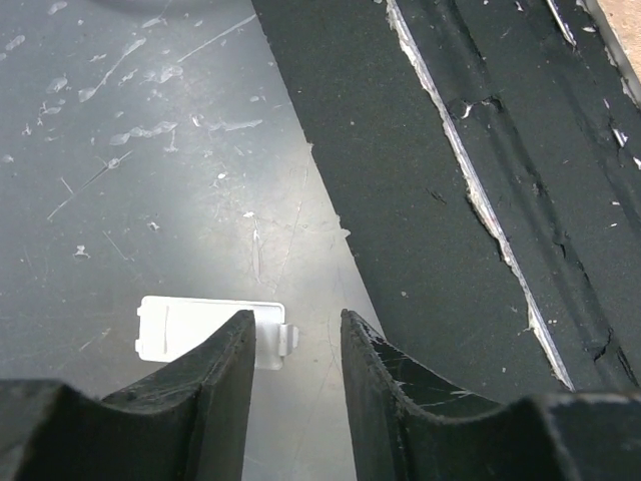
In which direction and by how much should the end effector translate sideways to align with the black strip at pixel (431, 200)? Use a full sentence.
To be in line with the black strip at pixel (431, 200), the fingertips should slide 1.9 inches right.
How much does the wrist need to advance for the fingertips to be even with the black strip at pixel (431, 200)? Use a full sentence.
In the pointing direction, the distance still to close between the jaws and the black strip at pixel (431, 200) is 1.3 inches.
